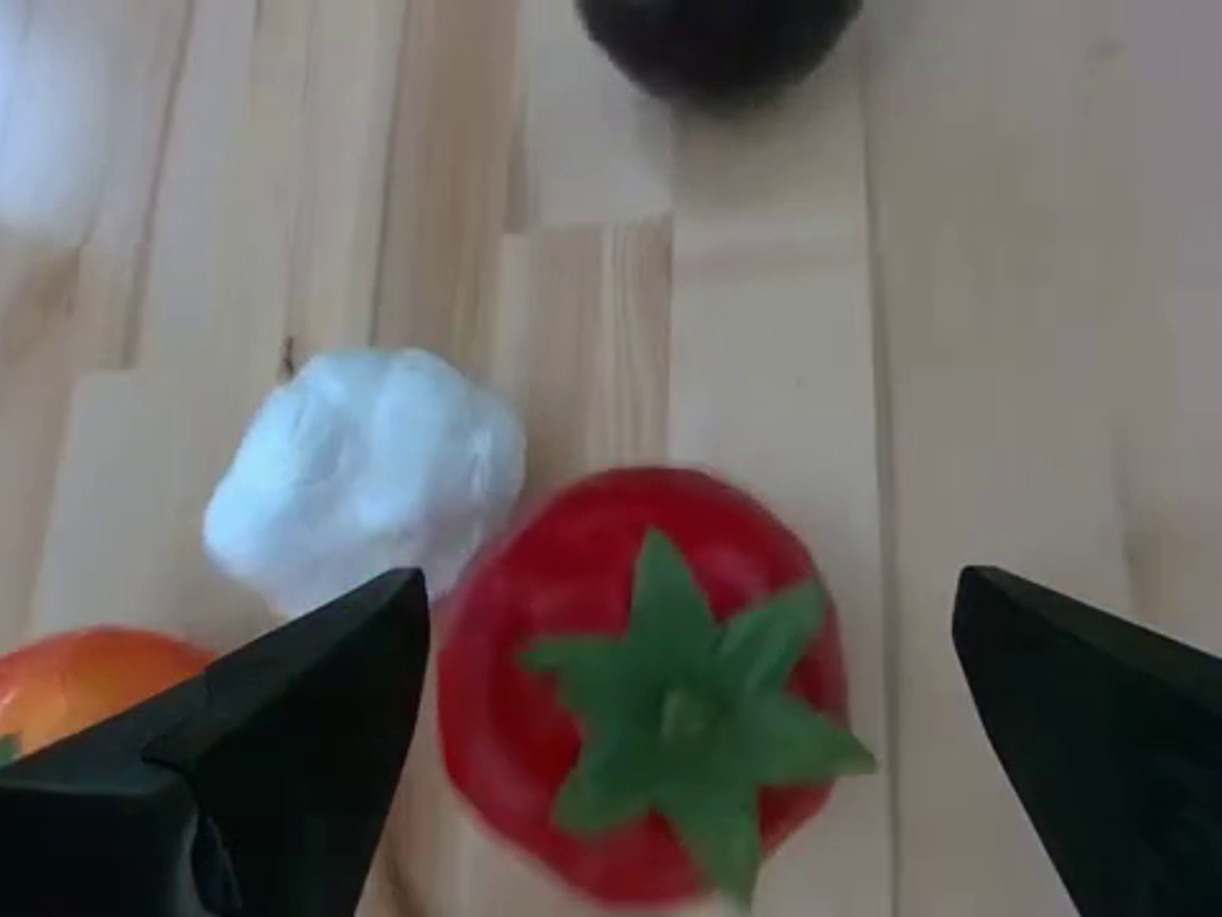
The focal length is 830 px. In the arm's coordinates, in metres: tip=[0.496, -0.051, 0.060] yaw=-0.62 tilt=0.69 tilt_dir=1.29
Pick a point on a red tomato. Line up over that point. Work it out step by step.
Red tomato: at (647, 686)
Going straight down, the gripper lands at: (692, 611)
Offset right in the image ≈ -0.006 m
Offset up in the image ≈ -0.009 m
Image right, in the arm's axes = (cos(yaw), sin(yaw)) = (cos(-0.62), sin(-0.62)) = (0.814, -0.581)
Image up, in the arm's axes = (-sin(yaw), cos(yaw)) = (0.581, 0.814)
Move = offset right × image right + offset up × image up = -0.006 × (0.814, -0.581) + (-0.009) × (0.581, 0.814) = (-0.010, -0.004) m
Target = tip + move = (0.496, -0.051) + (-0.010, -0.004) = (0.486, -0.055) m
Length of the move = √((-0.010)² + (-0.004)²) = 0.011 m
Already lined up (within 0.02 m)? 0.011 < 0.02, so yes
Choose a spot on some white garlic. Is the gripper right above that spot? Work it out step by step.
White garlic: at (360, 480)
Going straight down, the gripper lands at: (692, 611)
Offset right in the image ≈ -0.063 m
Offset up in the image ≈ 0.028 m
Image right, in the arm's axes = (cos(yaw), sin(yaw)) = (cos(-0.62), sin(-0.62)) = (0.814, -0.581)
Image up, in the arm's axes = (-sin(yaw), cos(yaw)) = (0.581, 0.814)
Move = offset right × image right + offset up × image up = -0.063 × (0.814, -0.581) + 0.028 × (0.581, 0.814) = (-0.035, 0.059) m
Target = tip + move = (0.496, -0.051) + (-0.035, 0.059) = (0.461, 0.008) m
Length of the move = √((-0.035)² + 0.059²) = 0.069 m
Lined up (within 0.02 m)? 0.069 ≥ 0.02, so no
